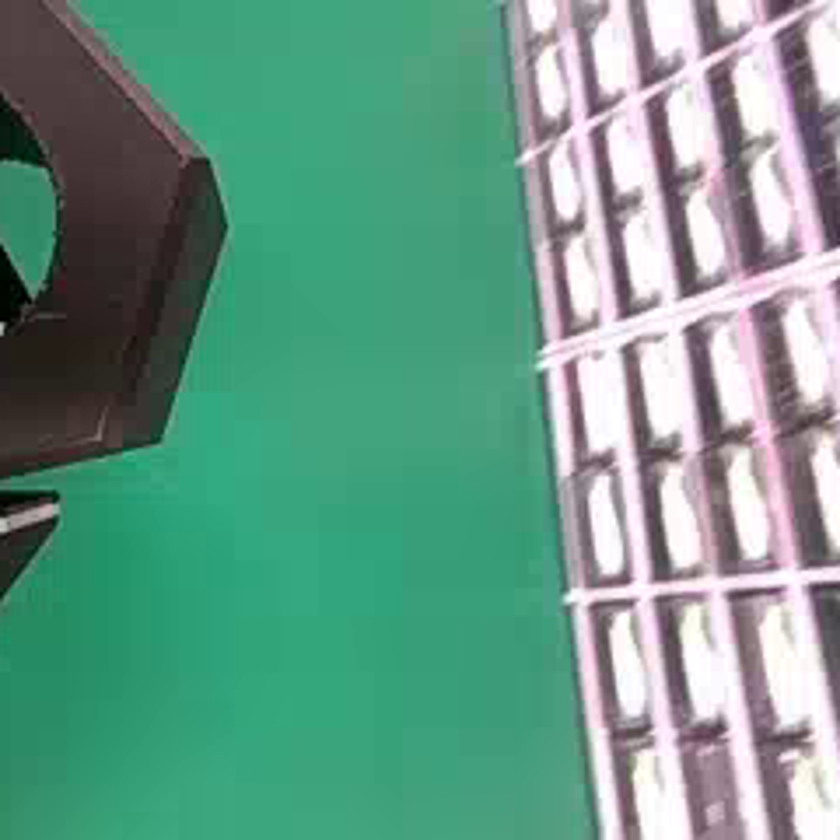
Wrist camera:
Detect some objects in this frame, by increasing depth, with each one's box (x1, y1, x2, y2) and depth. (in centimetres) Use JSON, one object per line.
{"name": "small white part", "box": [760, 602, 808, 728], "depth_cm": 39.2}
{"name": "small white part", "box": [780, 298, 830, 406], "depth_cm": 40.7}
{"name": "small white part", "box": [728, 448, 770, 560], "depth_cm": 41.6}
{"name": "small white part", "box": [679, 602, 728, 721], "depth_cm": 41.9}
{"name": "small white part", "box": [707, 322, 752, 427], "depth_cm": 43.5}
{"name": "small white part", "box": [749, 150, 794, 252], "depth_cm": 43.7}
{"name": "small white part", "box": [658, 466, 704, 574], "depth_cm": 43.9}
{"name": "small white part", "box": [609, 612, 648, 721], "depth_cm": 44.8}
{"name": "small white part", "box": [732, 56, 777, 140], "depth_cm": 46.1}
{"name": "small white part", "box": [637, 340, 686, 441], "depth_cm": 46.5}
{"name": "small white part", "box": [686, 189, 728, 280], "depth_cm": 46.5}
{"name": "small white part", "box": [588, 476, 626, 578], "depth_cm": 47.5}
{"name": "small white part", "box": [665, 84, 707, 172], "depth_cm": 48.9}
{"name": "small white part", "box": [574, 354, 620, 455], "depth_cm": 49.6}
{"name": "small white part", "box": [564, 234, 602, 322], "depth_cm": 51.9}
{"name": "small white part", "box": [546, 144, 584, 224], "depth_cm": 54.2}
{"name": "small white part", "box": [536, 46, 567, 122], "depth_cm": 56.5}

